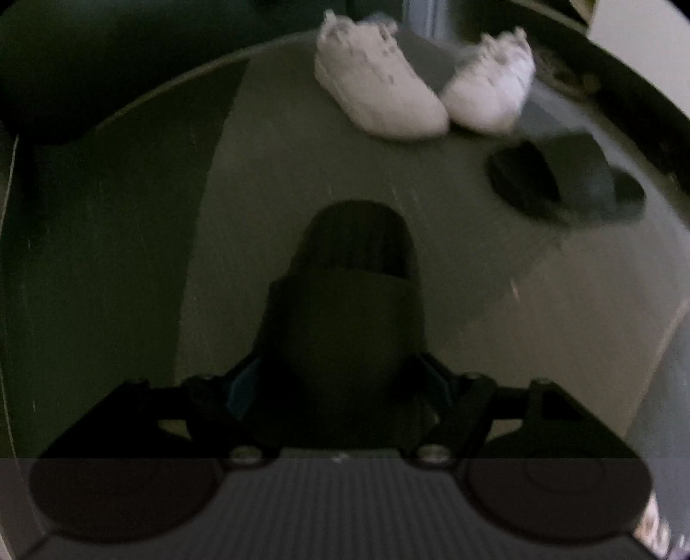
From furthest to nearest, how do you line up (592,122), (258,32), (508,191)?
(258,32) → (592,122) → (508,191)

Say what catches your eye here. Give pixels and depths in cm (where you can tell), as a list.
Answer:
- black slide (345, 319)
- grey ribbed mat (453, 241): 30.3 cm

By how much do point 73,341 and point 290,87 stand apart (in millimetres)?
489

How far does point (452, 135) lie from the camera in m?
0.382

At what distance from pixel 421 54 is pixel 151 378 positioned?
69.8 cm

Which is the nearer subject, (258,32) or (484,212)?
(484,212)

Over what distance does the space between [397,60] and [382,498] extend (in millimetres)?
453

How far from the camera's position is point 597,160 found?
0.270 m

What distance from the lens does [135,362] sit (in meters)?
0.256

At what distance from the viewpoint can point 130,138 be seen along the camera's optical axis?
43.0 cm

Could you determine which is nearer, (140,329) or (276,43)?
(140,329)

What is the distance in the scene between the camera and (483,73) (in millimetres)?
343

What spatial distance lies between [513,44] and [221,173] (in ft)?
1.730

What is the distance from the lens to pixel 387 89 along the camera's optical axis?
338 millimetres

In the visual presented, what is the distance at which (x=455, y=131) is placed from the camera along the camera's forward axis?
1.266 feet

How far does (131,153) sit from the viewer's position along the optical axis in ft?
1.332

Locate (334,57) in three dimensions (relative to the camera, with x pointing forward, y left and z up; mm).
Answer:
(371, 10, 325)

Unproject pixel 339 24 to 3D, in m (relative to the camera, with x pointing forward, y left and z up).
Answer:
(0.379, 0.003, 0.410)
